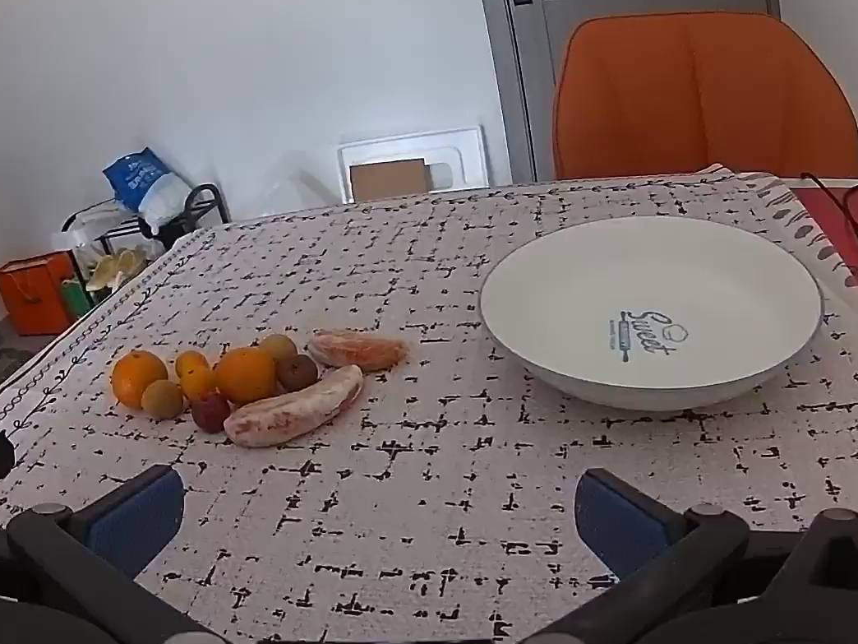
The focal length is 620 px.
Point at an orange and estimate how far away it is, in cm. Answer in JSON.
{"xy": [246, 372], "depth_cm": 36.7}
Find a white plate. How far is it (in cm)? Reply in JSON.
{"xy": [652, 313], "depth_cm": 35.6}
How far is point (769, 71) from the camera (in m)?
0.697
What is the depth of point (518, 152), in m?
1.742
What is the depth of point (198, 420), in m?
0.359
